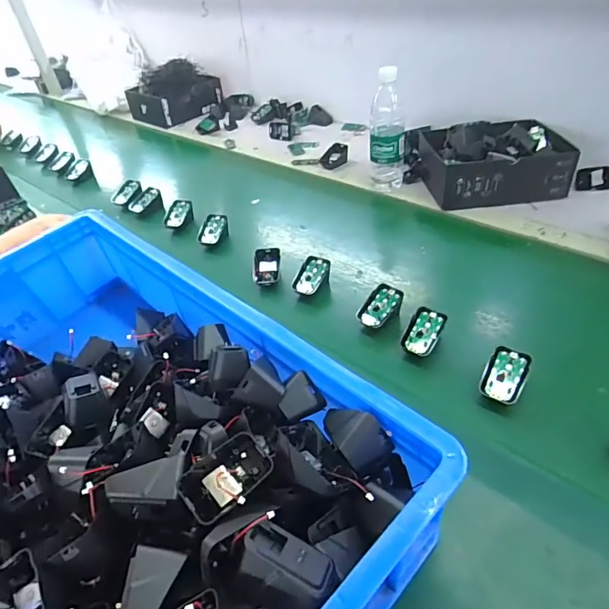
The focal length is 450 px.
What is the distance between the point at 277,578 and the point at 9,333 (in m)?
0.580

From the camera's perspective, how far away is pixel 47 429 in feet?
1.634

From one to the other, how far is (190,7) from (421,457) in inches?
63.97

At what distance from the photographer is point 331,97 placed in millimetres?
1337

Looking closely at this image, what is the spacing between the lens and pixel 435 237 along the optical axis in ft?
3.025

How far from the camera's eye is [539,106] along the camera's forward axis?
92.6 centimetres

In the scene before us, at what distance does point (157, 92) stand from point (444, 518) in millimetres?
1370

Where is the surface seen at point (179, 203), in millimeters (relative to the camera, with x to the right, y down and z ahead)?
(-260, -210, 939)

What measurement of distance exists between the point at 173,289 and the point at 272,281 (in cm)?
20.2

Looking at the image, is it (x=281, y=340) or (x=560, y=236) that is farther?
(x=560, y=236)

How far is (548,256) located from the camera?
2.416 feet

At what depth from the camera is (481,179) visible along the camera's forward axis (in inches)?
32.06

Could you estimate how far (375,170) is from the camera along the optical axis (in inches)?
37.37

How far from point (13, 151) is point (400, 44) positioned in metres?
1.155

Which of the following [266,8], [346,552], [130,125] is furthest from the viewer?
[130,125]

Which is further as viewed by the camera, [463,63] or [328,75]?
[328,75]

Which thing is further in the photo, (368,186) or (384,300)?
(368,186)

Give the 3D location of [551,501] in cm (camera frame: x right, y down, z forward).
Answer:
(24.2, 19.4, 44.4)

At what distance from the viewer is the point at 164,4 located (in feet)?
5.083

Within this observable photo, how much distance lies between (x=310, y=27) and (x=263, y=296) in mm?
867

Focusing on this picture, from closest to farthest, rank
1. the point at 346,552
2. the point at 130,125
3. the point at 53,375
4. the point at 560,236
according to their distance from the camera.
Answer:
the point at 346,552
the point at 53,375
the point at 560,236
the point at 130,125

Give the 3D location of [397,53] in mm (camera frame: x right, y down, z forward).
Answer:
(232, -628, 1132)

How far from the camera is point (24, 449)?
1.564 feet
